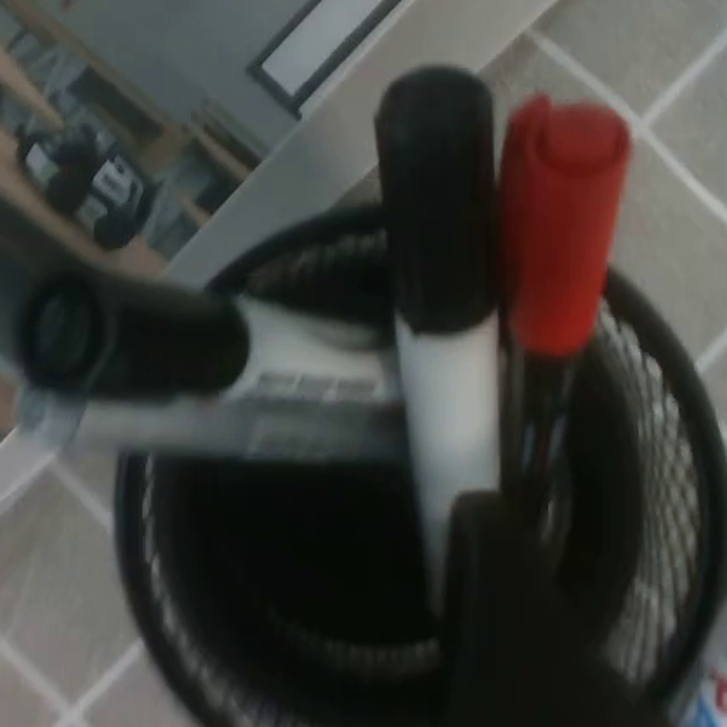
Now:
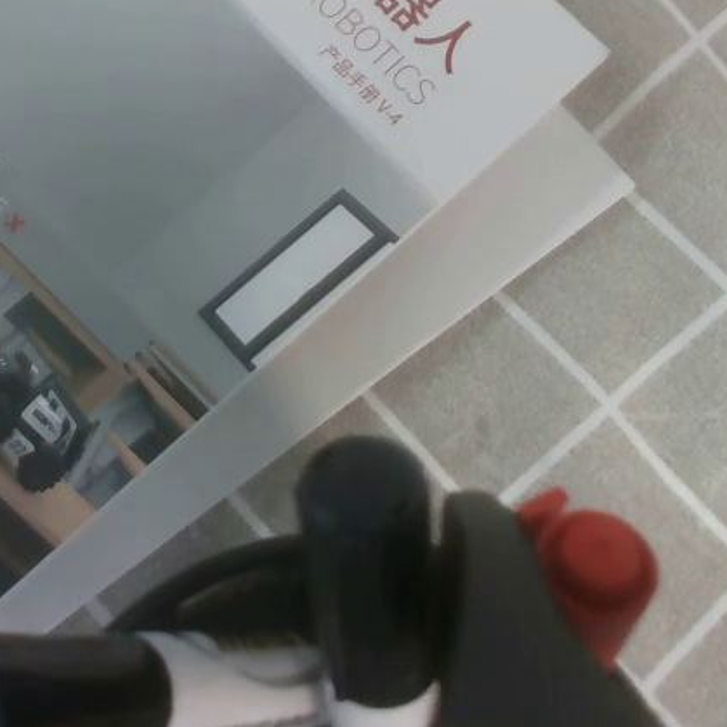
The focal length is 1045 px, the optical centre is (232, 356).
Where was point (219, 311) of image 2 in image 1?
[265, 65]
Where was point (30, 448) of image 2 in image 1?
[103, 211]
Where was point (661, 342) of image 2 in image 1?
[688, 61]
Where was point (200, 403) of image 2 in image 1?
[254, 155]
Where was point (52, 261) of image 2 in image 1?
[105, 35]
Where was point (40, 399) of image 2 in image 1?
[108, 165]
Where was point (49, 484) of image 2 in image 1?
[124, 242]
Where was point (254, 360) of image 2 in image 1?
[300, 109]
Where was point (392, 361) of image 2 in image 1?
hidden
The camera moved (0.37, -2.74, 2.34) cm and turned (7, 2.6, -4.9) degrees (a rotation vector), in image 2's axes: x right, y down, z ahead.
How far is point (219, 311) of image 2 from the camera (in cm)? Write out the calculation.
Same point in image 1: (265, 65)
Lens distortion: small
With the camera's turn undone = (265, 65) rotated by (-7, -2.6, 4.9) degrees = (236, 200)
Disparity in y = 200 - 311 = -111 px
Pixels from centre = 200 - 356 = -156 px
Depth = (focal length × move down - pixels from centre × move ahead) / disparity = (1045 × (-2.74) - (-156) × 2.34) / (-111) = (-2863.3 - (-365.04)) / (-111) = -2498.26 / (-111) = 22.5 cm
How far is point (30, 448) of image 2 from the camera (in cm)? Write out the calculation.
Same point in image 1: (103, 211)
Lens distortion: small
With the camera's turn undone = (103, 211) rotated by (-7, -2.6, 4.9) degrees = (64, 327)
Disparity in y = 327 - 448 = -121 px
Pixels from centre = 327 - 356 = -29 px
Depth = (focal length × move down - pixels from centre × move ahead) / disparity = (1045 × (-2.74) - (-29) × 2.34) / (-121) = (-2863.3 - (-67.86)) / (-121) = -2795.44 / (-121) = 23.1 cm
